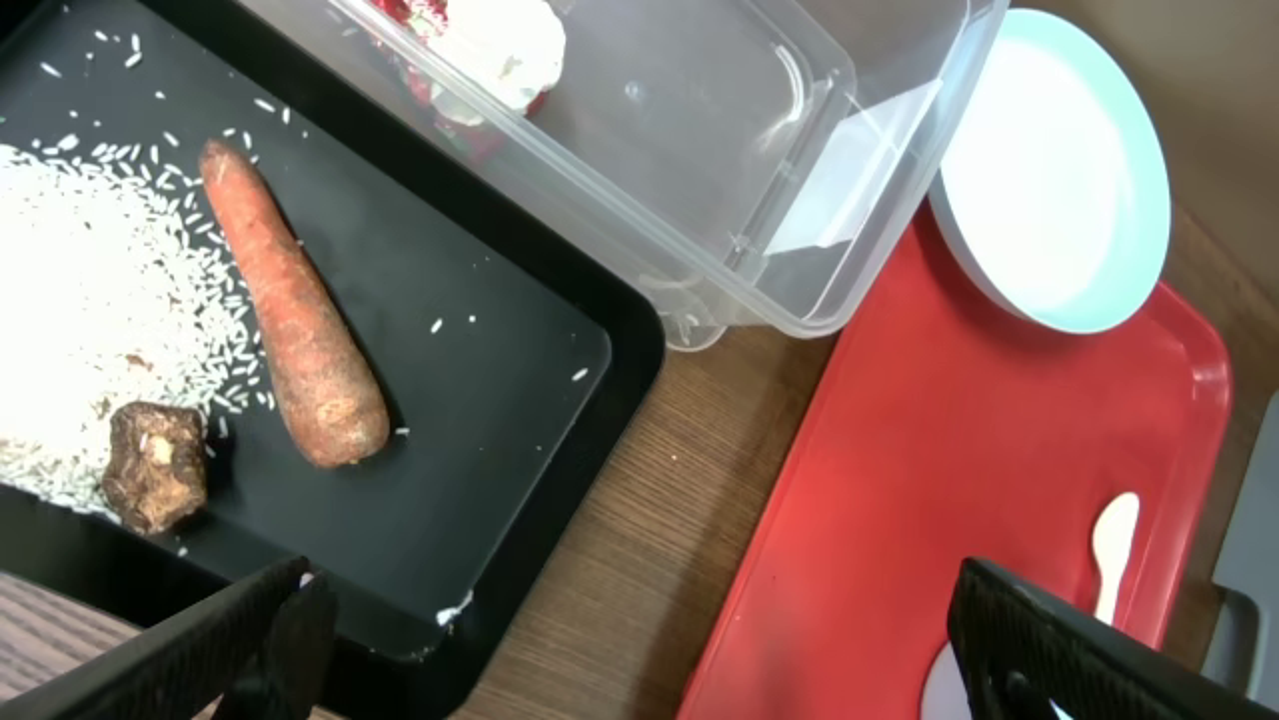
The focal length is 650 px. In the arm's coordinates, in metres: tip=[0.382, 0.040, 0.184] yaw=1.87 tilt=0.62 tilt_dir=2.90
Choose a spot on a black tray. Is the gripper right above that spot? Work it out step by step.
Black tray: pixel (500, 499)
Going straight down, the gripper lands at: (481, 466)
Gap right in the picture ≈ 0.008 m
Gap up in the picture ≈ -0.014 m
Picture right, in the arm's axes = (cos(yaw), sin(yaw)) = (cos(1.87), sin(1.87)) = (-0.295, 0.956)
Picture up, in the arm's axes = (-sin(yaw), cos(yaw)) = (-0.956, -0.295)
Move = gap right × picture right + gap up × picture up = 0.008 × (-0.295, 0.956) + (-0.014) × (-0.956, -0.295) = (0.011, 0.012) m
Target = tip + move = (0.382, 0.040) + (0.011, 0.012) = (0.393, 0.052) m
Length of the move = √(0.011² + 0.012²) = 0.016 m
Lined up (within 0.02 m)? 0.016 < 0.02, so yes
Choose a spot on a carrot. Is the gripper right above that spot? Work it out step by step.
Carrot: pixel (290, 329)
Going straight down, the gripper lands at: (481, 466)
Gap right in the picture ≈ -0.071 m
Gap up in the picture ≈ 0.053 m
Picture right, in the arm's axes = (cos(yaw), sin(yaw)) = (cos(1.87), sin(1.87)) = (-0.295, 0.956)
Picture up, in the arm's axes = (-sin(yaw), cos(yaw)) = (-0.956, -0.295)
Move = gap right × picture right + gap up × picture up = -0.071 × (-0.295, 0.956) + 0.053 × (-0.956, -0.295) = (-0.030, -0.084) m
Target = tip + move = (0.382, 0.040) + (-0.030, -0.084) = (0.352, -0.044) m
Length of the move = √((-0.030)² + (-0.084)²) = 0.089 m
Lined up (within 0.02 m)? 0.089 ≥ 0.02, so no
